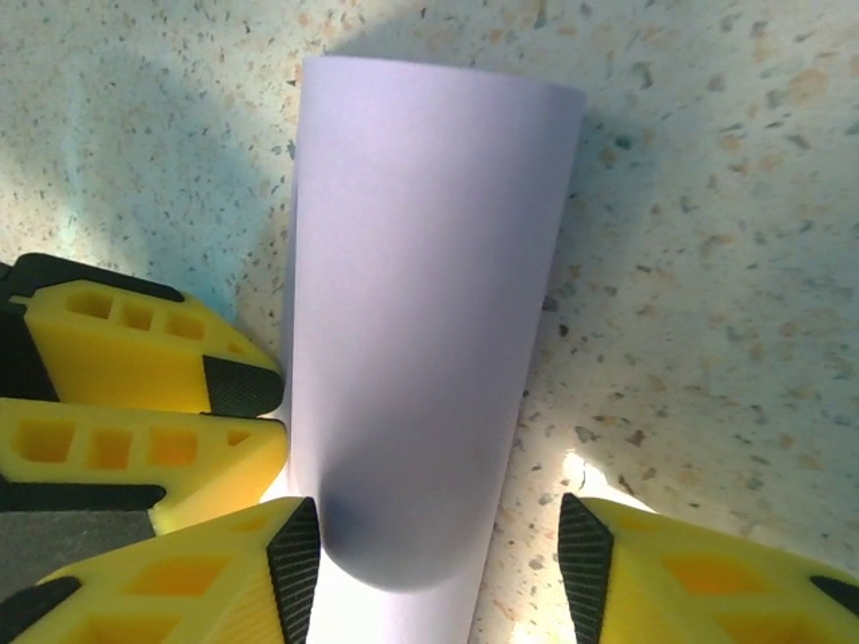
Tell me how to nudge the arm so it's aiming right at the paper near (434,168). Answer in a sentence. To face the paper near (434,168) head-on, the hand should translate 0.1 centimetres to the left and 6.0 centimetres up.
